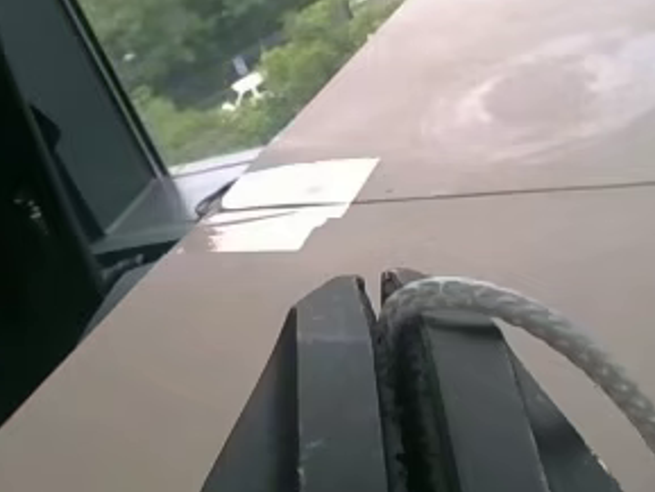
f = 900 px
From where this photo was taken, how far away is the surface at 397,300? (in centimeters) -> 8.5 cm.
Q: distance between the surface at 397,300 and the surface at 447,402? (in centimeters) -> Just about 1.5 cm.
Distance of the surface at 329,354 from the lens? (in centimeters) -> About 7.7 cm.
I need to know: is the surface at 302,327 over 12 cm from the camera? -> No
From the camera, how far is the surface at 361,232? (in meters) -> Roughly 0.376 m.
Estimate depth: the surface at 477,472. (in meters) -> Around 0.066 m.
